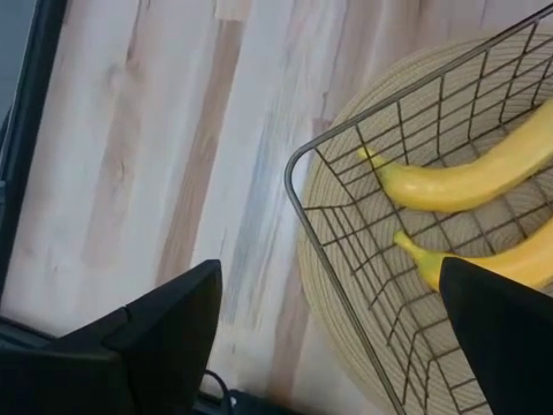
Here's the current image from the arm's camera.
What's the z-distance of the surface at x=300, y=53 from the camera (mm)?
Estimated at 367 mm.
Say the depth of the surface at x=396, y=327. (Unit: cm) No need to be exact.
I'd estimate 33 cm.
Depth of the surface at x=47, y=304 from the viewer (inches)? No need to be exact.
17 in.
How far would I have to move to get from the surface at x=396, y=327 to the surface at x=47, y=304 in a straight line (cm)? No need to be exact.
Close to 39 cm.
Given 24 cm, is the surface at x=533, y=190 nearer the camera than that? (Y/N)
N.
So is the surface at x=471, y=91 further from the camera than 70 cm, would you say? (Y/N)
N.
